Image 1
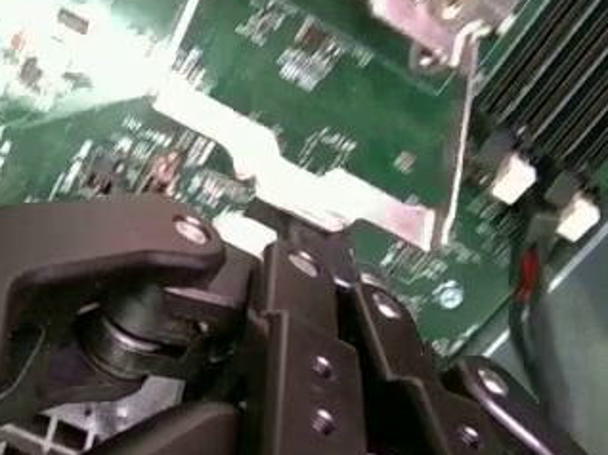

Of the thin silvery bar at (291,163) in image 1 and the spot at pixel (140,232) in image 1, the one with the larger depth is the thin silvery bar at (291,163) in image 1.
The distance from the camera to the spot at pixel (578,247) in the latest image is 21 centimetres.
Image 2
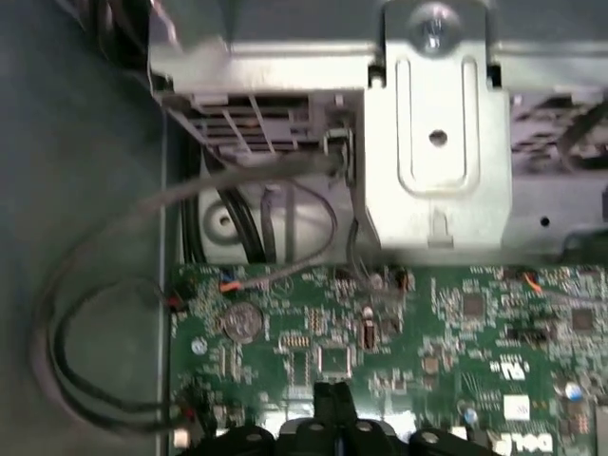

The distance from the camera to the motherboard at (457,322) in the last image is 20 centimetres.
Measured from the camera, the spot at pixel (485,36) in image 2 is 12 centimetres away.
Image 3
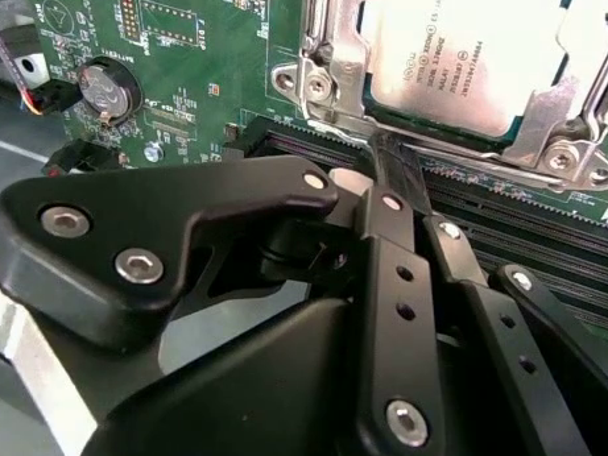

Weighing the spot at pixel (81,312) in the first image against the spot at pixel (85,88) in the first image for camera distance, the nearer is the spot at pixel (81,312) in the first image.
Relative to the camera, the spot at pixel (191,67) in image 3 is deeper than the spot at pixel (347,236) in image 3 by 6 centimetres.
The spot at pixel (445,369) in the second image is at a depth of 20 centimetres.
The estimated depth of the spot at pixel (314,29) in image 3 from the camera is 14 centimetres.
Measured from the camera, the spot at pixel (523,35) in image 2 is 12 centimetres away.
